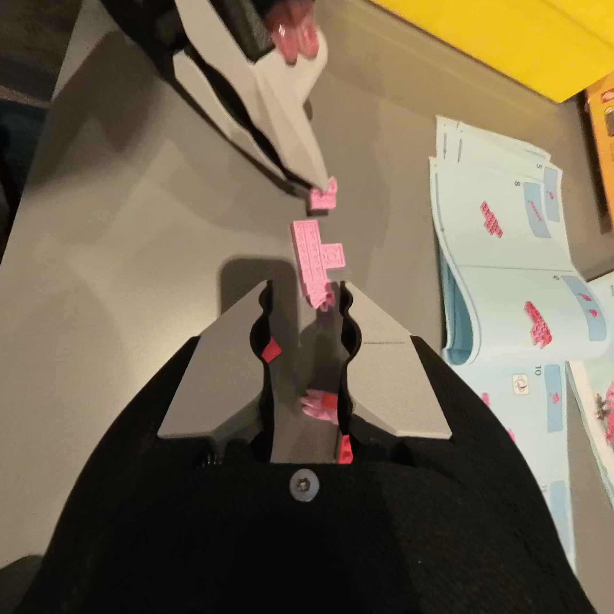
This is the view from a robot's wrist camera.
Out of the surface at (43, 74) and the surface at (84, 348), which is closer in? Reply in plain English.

In the depth comparison of the surface at (43, 74) and the surface at (84, 348), the closer one is the surface at (84, 348).

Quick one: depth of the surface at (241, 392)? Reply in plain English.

The depth of the surface at (241, 392) is 7.3 centimetres.

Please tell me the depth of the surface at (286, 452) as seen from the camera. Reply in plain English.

From where the picture was taken, the surface at (286, 452) is about 15.7 centimetres away.

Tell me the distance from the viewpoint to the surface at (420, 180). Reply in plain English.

The camera is separated from the surface at (420, 180) by 20.5 centimetres.

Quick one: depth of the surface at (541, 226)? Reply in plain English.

In this image, the depth of the surface at (541, 226) is roughly 23.1 centimetres.

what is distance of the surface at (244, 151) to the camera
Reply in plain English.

The camera sees the surface at (244, 151) at a depth of 16.8 centimetres.

